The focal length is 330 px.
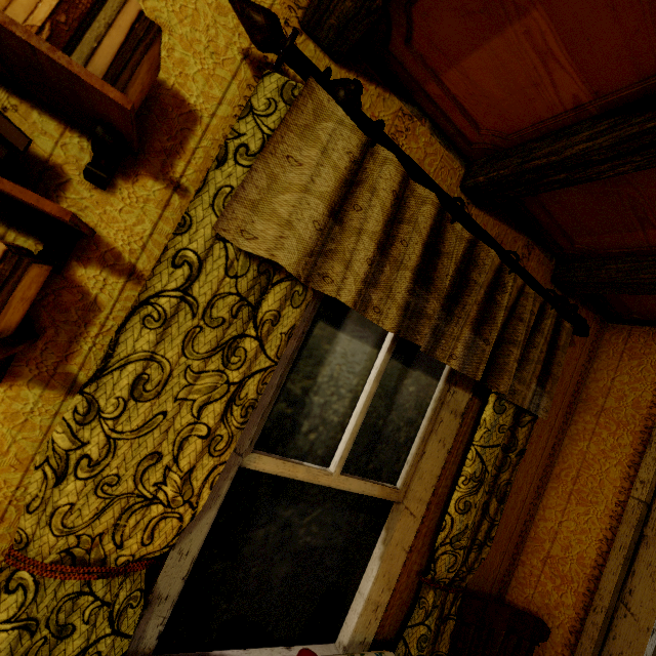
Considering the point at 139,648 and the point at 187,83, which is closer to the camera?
the point at 187,83

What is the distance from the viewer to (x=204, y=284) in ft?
2.72

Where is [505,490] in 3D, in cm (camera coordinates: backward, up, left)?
(-159, -79, -86)

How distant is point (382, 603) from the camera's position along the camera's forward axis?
150cm

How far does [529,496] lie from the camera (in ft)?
6.64

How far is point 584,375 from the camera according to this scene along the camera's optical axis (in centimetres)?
215

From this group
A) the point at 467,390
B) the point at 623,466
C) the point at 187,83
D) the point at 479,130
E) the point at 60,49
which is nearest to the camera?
the point at 60,49

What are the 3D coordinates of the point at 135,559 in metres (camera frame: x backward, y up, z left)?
(-0.89, -0.63, 0.52)

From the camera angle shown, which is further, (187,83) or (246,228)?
(187,83)

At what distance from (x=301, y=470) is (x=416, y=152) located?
1.34m

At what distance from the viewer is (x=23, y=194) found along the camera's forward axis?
58 centimetres

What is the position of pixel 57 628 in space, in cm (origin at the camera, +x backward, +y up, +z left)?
(-82, -75, 68)

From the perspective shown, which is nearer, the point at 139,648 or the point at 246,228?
the point at 246,228

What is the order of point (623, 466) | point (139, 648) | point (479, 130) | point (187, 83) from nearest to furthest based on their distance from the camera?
point (187, 83)
point (139, 648)
point (479, 130)
point (623, 466)

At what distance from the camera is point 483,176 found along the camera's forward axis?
1339mm

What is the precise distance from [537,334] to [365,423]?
887 mm

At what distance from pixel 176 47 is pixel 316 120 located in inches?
17.1

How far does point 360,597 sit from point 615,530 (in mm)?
1440

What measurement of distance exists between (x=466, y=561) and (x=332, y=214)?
170 centimetres

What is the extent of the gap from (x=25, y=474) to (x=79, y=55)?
99 cm

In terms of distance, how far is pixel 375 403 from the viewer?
1.45 meters

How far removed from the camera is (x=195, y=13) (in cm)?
91

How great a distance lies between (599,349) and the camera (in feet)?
7.16
